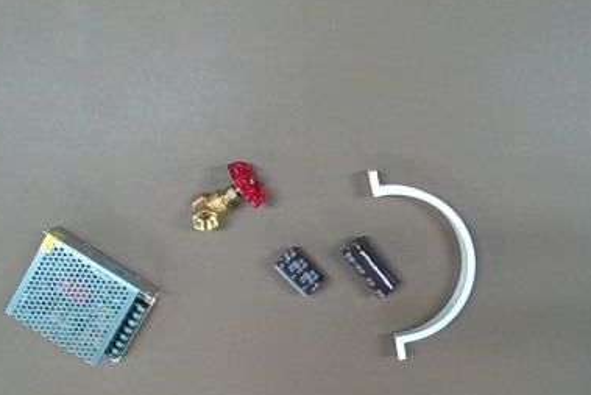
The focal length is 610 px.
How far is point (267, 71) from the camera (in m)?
0.61
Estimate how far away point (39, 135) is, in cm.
63.0
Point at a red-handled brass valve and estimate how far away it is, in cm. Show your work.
Position in the image: (209, 205)
Endpoints: (193, 210), (256, 179)
Span in pixels = sqrt((256 - 193)^2 + (210 - 179)^2) = 70 px
True span: about 7.2 cm
Depth = focal length * true span / span in pixels = 610 * 7.2 / 70 = 62.7 cm
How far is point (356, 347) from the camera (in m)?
0.66
